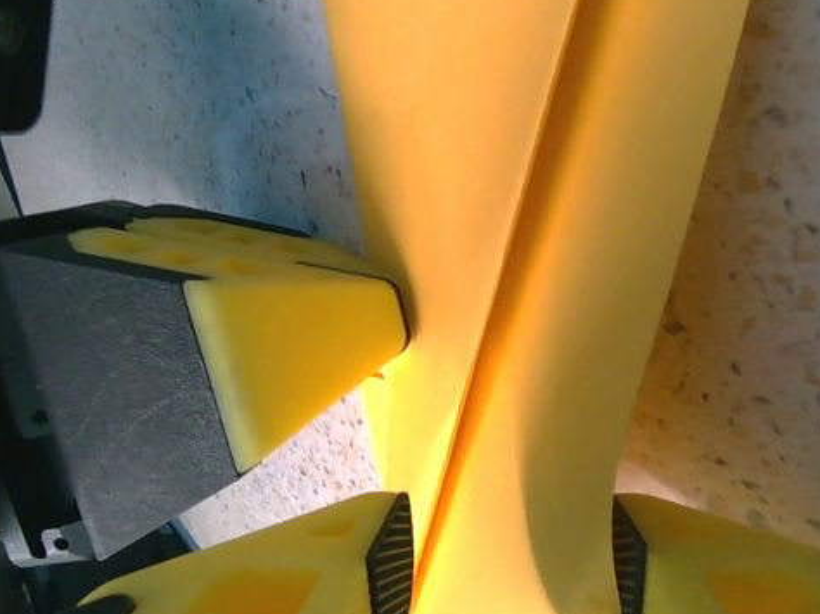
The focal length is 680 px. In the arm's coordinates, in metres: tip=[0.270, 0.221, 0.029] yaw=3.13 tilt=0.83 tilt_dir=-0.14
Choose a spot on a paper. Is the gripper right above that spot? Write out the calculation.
Paper: at (537, 11)
Going straight down, the gripper lands at: (581, 475)
Error right in the image ≈ -0.014 m
Error up in the image ≈ 0.066 m
Image right, in the arm's axes = (cos(yaw), sin(yaw)) = (cos(3.13), sin(3.13)) = (-1.000, 0.012)
Image up, in the arm's axes = (-sin(yaw), cos(yaw)) = (-0.012, -1.000)
Move = error right * image right + error up * image up = -0.014 * (-1.000, 0.012) + 0.066 * (-0.012, -1.000) = (0.013, -0.066) m
Target = tip + move = (0.270, 0.221) + (0.013, -0.066) = (0.283, 0.155) m
Length of the move = sqrt(0.013^2 + (-0.066)^2) = 0.067 m
Lined up (within 0.02 m)? 0.067 >= 0.02, so no
